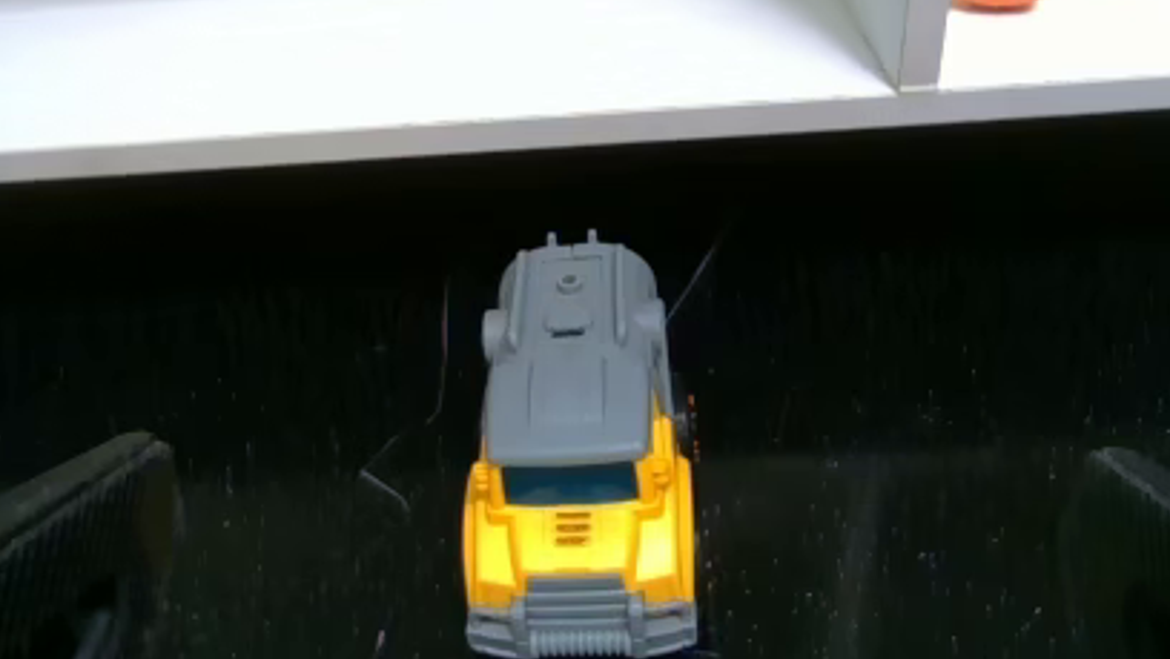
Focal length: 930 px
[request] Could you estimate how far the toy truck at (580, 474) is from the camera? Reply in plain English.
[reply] Depth: 21.7 centimetres.
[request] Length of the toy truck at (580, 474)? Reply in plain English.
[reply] Approximately 10.8 centimetres.
